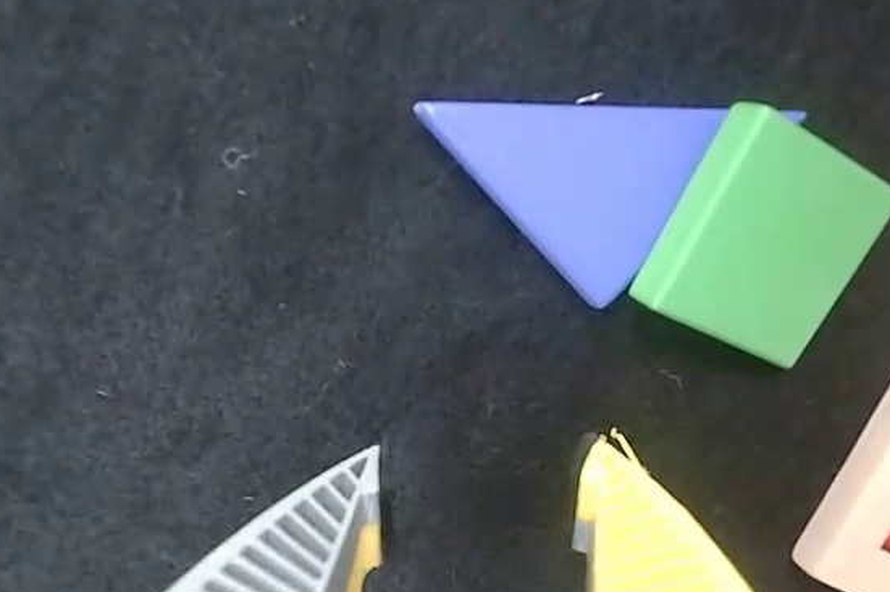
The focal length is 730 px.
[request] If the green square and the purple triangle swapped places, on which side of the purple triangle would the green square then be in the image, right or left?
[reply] left
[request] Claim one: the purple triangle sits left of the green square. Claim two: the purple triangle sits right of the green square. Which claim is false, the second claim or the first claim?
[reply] the second claim
